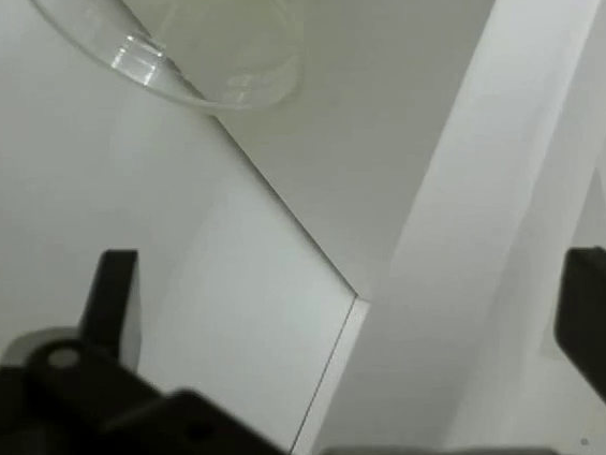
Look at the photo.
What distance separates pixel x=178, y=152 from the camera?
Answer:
50.4 centimetres.
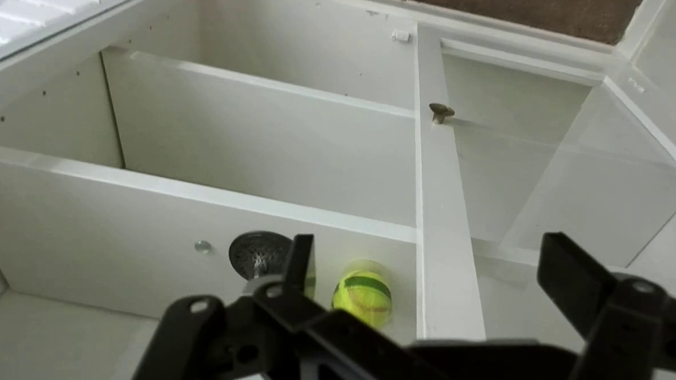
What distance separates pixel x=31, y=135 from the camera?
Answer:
58.2 centimetres.
